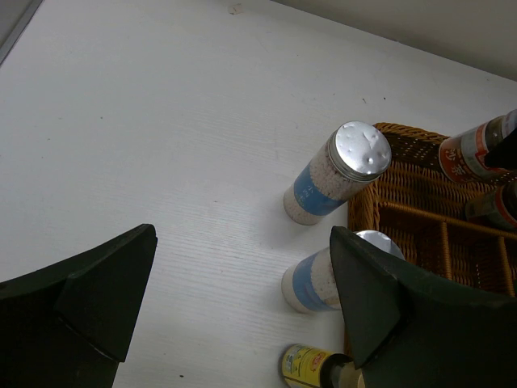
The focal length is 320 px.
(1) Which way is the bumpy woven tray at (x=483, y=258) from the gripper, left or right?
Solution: Right
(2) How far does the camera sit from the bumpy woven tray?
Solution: Around 0.415m
